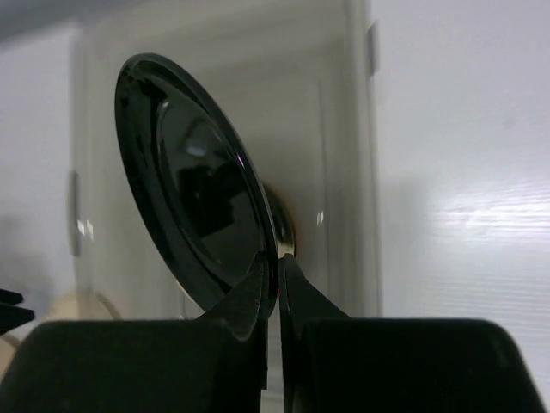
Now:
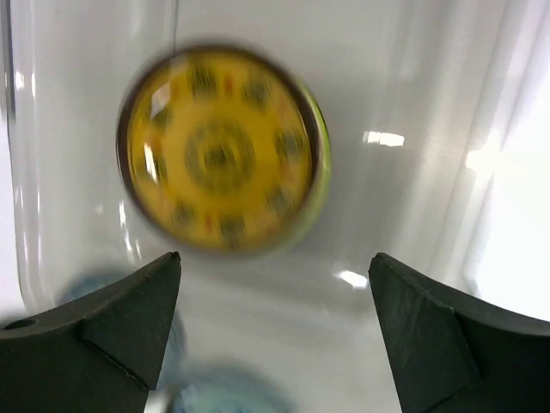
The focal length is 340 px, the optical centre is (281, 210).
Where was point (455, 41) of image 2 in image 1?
[368, 152]
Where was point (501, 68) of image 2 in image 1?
[407, 162]
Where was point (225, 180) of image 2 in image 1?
hidden
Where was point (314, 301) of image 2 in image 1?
hidden
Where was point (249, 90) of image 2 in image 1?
hidden
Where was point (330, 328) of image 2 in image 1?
hidden
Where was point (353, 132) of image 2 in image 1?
[314, 230]
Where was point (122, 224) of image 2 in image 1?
hidden
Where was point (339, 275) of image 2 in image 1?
hidden
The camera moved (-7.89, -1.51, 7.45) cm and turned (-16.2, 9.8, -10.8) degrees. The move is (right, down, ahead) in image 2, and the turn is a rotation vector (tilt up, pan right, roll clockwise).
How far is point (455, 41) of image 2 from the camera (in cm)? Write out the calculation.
Match in image 1: (368, 152)
Lens distortion: small
Without the rotation = (368, 152) rotated by (16.2, -9.8, 10.8) degrees = (332, 63)
Disparity in x = 332 − 455 = -123 px
Pixels from centre = 332 − 281 = 51 px
Depth = (focal length × move right − pixels from centre × move ahead) ÷ disparity = (340 × (-7.89) − 51 × 7.45) ÷ (-123) = (-2682.6 − 379.95) ÷ (-123) = -3062.55 ÷ (-123) = 24.9 cm
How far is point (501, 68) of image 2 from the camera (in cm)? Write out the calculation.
Match in image 1: (407, 162)
Lens distortion: small
Without the rotation = (407, 162) rotated by (16.2, -9.8, 10.8) degrees = (367, 83)
Disparity in x = 367 − 501 = -134 px
Pixels from centre = 367 − 281 = 86 px
Depth = (focal length × move right − pixels from centre × move ahead) ÷ disparity = (340 × (-7.89) − 86 × 7.45) ÷ (-134) = (-2682.6 − 640.7) ÷ (-134) = -3323.3 ÷ (-134) = 24.8 cm
